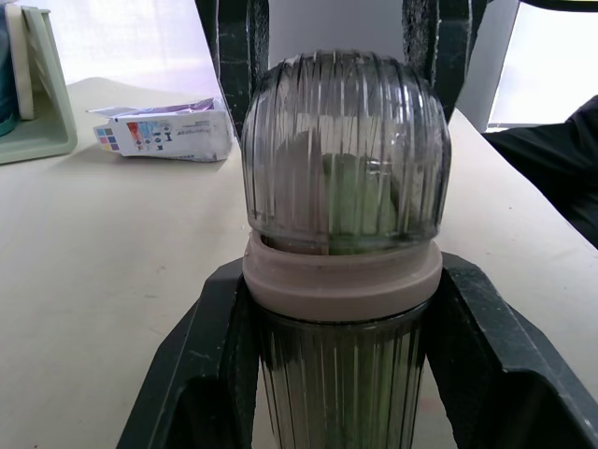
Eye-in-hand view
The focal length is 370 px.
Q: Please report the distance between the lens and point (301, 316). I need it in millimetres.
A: 65
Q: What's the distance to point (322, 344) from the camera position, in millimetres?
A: 67
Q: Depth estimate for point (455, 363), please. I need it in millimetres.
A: 65
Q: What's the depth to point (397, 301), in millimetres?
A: 64
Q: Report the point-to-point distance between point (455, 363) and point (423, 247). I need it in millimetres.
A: 22
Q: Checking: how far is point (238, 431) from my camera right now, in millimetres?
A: 61
